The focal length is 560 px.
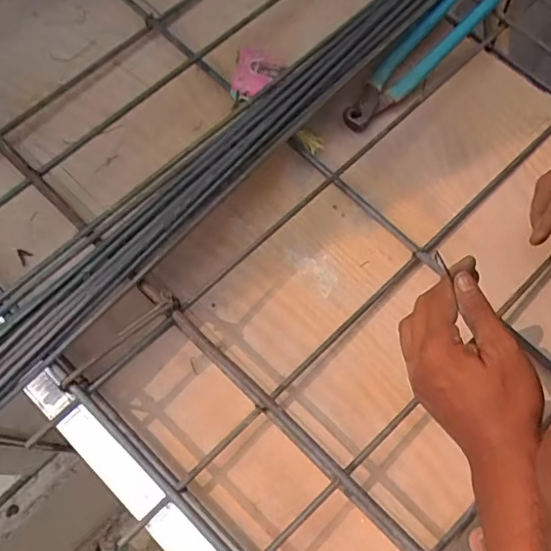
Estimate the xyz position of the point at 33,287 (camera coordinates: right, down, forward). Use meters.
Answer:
(-0.207, 0.011, 0.493)

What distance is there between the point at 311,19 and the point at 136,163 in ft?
0.852

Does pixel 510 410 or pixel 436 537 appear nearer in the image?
pixel 510 410

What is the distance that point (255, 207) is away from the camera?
1.857ft

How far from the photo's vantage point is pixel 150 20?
646 millimetres

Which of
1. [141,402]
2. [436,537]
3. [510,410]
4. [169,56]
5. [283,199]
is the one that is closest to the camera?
[510,410]

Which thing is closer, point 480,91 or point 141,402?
point 141,402

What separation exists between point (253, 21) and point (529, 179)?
32.9 centimetres

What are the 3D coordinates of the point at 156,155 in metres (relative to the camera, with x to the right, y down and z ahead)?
(-0.136, -0.137, 0.662)

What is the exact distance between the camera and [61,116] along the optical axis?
0.646 metres

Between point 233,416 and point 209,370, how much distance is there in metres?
0.049

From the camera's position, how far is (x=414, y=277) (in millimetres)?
538

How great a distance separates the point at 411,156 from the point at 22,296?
0.397 metres

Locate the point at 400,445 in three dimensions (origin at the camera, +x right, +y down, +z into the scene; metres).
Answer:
(0.112, 0.153, 0.489)

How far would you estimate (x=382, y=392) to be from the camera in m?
0.509

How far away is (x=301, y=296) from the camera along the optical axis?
0.543 metres

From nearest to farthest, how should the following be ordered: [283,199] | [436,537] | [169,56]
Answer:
[436,537] → [283,199] → [169,56]

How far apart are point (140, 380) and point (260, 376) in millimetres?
115

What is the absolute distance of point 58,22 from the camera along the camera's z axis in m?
0.679

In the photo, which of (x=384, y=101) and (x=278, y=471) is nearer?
(x=278, y=471)

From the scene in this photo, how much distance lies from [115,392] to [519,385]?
1.155 feet

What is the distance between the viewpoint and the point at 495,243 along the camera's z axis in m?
0.545

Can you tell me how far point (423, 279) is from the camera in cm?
54.1
